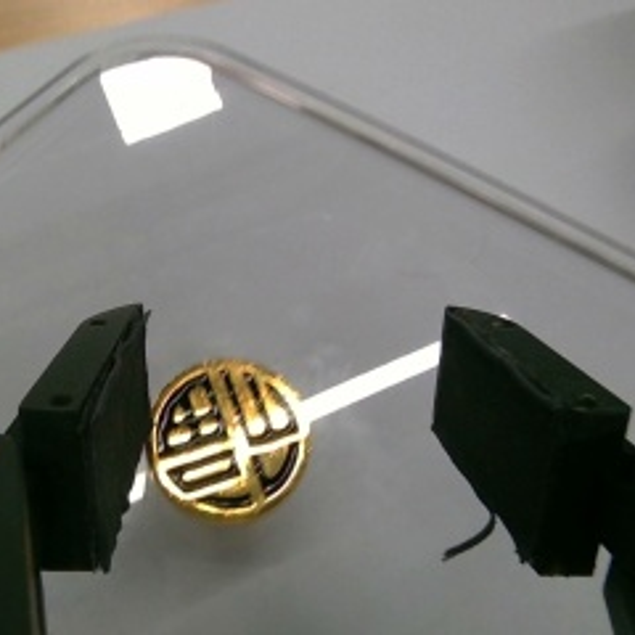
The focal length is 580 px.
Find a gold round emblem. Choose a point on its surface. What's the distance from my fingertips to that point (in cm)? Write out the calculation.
Where the fingertips would meet: at (292, 356), depth ≈ 11.4 cm
Gold round emblem: at (228, 432), depth ≈ 11.0 cm
Forward = object depth - fingertip depth = 11.0 - 11.4 = -0.4 cm
Right of the fingertips ≈ -1.2 cm
Down from the fingertips ≈ 1.4 cm
Distance = √(forward² + right² + down²) = √((-0.4)² + (-1.2)² + 1.4²) = 1.9 cm
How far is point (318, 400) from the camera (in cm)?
15.4
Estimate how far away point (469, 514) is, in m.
0.14
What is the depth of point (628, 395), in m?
0.16
